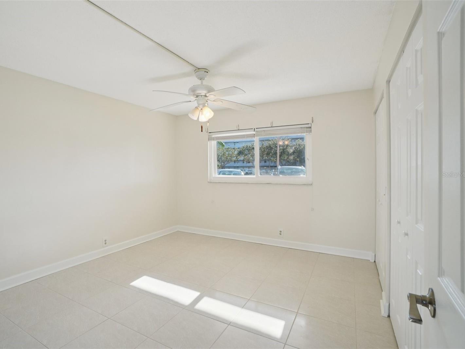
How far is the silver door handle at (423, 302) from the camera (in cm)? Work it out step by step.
Edge pixels: (432, 288), (410, 321)
Actual span ≈ 9.8 cm
Apparent span = √((432 - 410)² + (321 - 288)²) = 40 px
Focal length ≈ 230 px
Depth = focal length · actual span / apparent span = 230 · 9.8 / 40 = 56.4 cm
